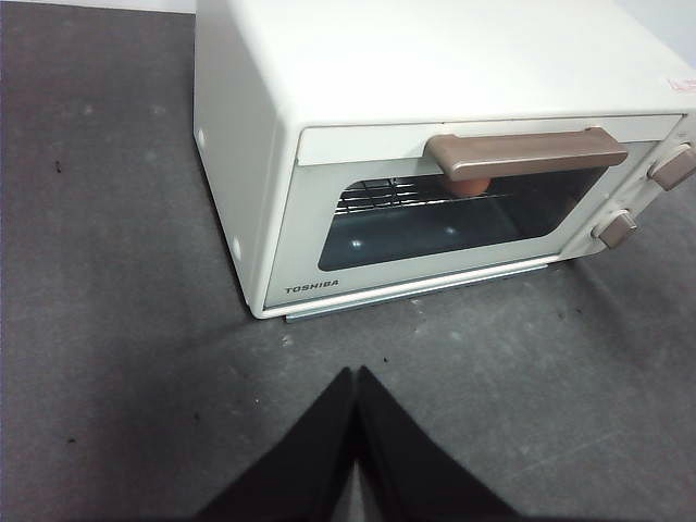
> distance camera the oven @ (359, 65)
Use m.
Roughly 0.262 m.
> distance camera the spot at (632, 245)
Use m.
Roughly 0.578 m.
> distance camera the spot at (348, 261)
Use m.
Roughly 0.344 m.
> distance camera the spot at (451, 156)
Use m.
Roughly 0.256 m.
